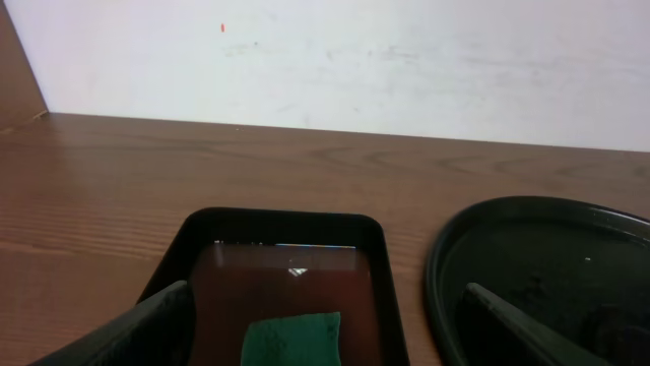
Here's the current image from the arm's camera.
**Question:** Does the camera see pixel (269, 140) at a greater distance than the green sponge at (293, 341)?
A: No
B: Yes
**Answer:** B

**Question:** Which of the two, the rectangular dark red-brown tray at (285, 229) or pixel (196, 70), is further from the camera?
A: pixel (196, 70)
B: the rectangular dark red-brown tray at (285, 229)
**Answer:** A

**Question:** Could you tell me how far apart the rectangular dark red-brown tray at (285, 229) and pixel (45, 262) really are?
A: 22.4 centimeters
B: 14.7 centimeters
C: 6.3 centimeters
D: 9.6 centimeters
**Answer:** A

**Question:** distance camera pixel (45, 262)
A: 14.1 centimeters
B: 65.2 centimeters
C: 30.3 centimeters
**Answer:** C

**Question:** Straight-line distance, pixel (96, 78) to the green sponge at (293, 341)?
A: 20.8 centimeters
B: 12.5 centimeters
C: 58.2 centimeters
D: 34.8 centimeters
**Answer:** C

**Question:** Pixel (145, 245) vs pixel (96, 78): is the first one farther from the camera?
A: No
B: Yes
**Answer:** A

